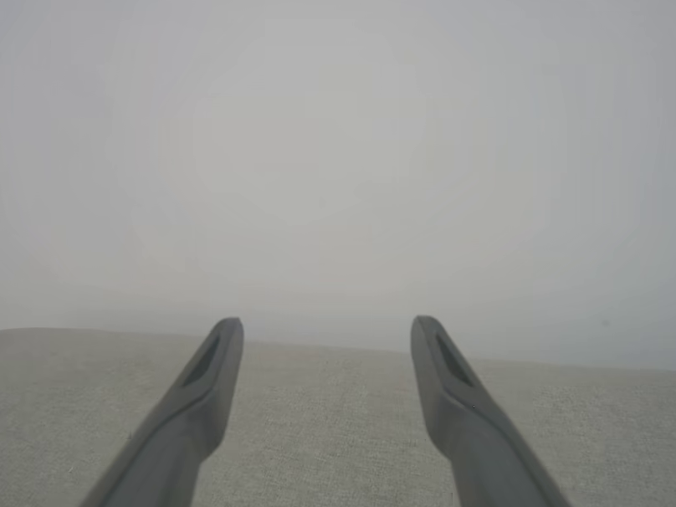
From where the picture was taken, point (600, 161) is about forty-four centimetres away.
Looking through the camera, point (422, 146) is about forty-seven centimetres away.
Of the two, point (396, 428) and point (6, 42), the one nearest the camera is point (396, 428).
The estimated depth of point (402, 222) from the camera is fifty-one centimetres.
